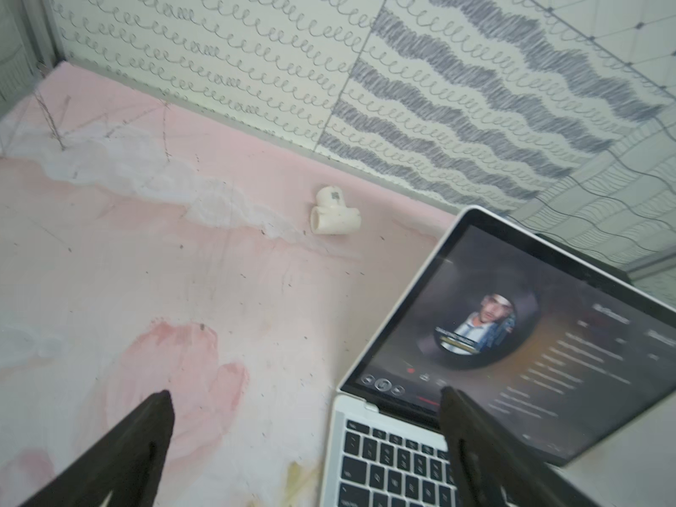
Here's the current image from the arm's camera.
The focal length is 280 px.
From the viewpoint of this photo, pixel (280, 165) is 0.410 metres away.
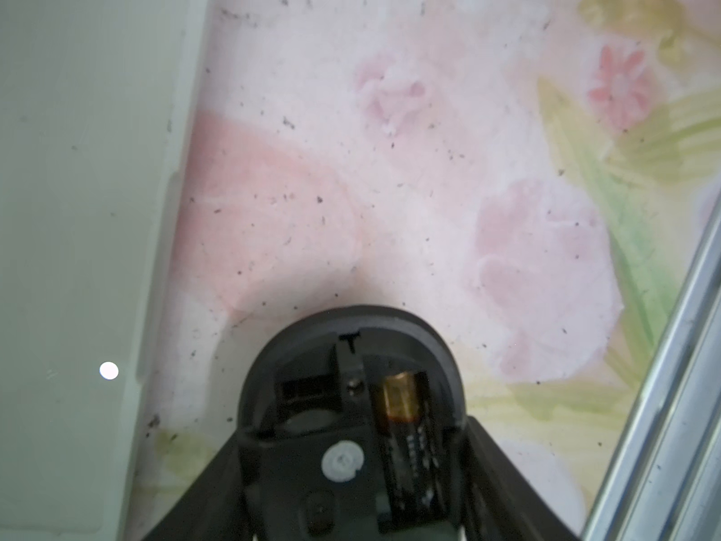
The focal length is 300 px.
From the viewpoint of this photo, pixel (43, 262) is 0.075 metres away.
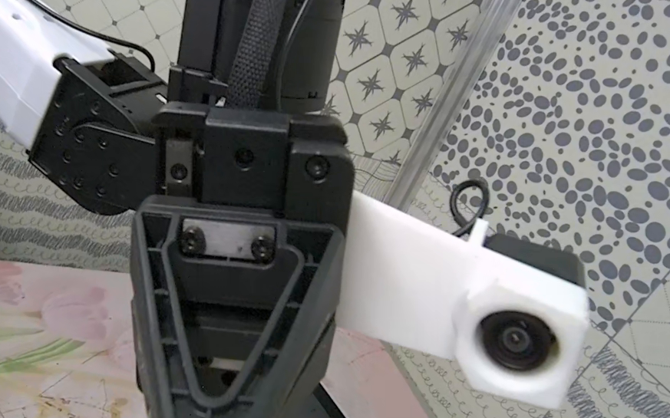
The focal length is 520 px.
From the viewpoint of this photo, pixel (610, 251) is 0.709 metres away.
